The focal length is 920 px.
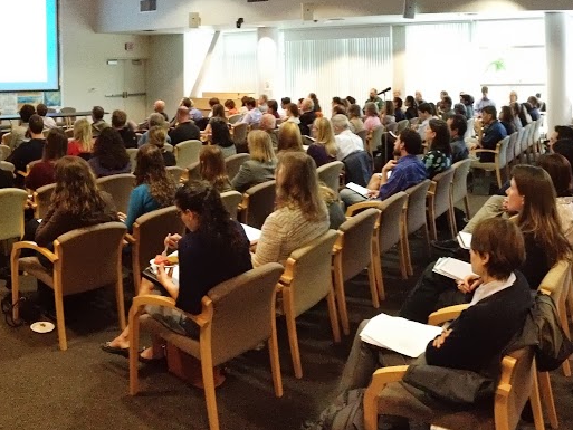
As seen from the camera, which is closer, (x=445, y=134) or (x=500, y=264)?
(x=500, y=264)

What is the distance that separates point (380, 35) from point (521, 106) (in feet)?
20.2

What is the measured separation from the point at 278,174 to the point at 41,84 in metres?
17.9

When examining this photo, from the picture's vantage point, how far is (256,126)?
530 inches

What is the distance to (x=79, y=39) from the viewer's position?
874 inches

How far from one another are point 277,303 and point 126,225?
5.04ft

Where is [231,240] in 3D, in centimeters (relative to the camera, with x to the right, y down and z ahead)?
(-24, 11, 414)

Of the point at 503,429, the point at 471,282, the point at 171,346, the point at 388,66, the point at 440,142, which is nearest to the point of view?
the point at 503,429

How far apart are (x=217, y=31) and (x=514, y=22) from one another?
7.16 meters

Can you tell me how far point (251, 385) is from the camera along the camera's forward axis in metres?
4.64

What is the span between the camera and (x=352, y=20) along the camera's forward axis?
19.8 metres

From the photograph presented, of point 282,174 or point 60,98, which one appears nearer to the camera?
point 282,174

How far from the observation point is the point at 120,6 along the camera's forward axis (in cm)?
2185

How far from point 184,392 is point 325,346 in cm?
98

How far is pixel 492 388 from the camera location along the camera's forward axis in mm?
3158

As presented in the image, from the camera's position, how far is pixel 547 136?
61.6ft

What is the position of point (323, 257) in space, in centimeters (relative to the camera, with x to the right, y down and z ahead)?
(20, 23, 491)

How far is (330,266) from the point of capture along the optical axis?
5077 mm

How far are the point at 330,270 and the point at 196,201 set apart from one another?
3.96ft

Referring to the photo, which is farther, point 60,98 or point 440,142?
point 60,98

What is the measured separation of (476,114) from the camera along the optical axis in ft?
54.1

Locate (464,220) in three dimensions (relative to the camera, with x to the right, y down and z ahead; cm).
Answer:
(170, 5, 870)

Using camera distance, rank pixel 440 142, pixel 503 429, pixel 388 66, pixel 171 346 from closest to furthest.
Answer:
pixel 503 429
pixel 171 346
pixel 440 142
pixel 388 66
